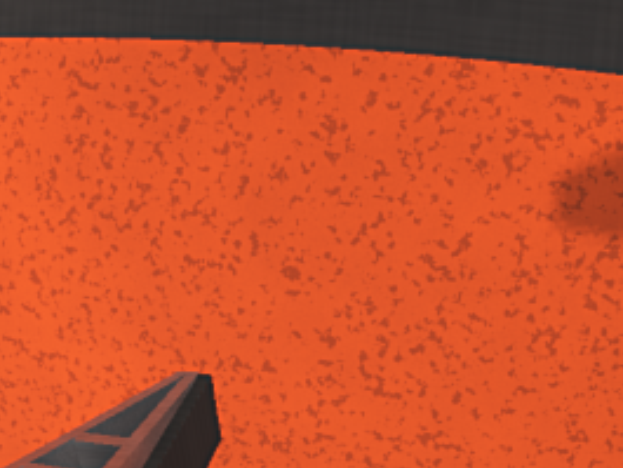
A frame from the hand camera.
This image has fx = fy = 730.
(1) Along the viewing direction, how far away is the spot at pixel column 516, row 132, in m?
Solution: Depth: 0.183 metres.
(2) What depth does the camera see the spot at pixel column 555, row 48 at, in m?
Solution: Approximately 0.175 metres.
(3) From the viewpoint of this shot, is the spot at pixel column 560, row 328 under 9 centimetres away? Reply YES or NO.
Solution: NO
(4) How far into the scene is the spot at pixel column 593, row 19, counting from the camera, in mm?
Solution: Roughly 171 millimetres.
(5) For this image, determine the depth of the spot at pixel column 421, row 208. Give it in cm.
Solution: I'd say 19.3 centimetres.
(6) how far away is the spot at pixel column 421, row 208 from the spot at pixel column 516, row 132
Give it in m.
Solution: Somewhere around 0.032 metres.
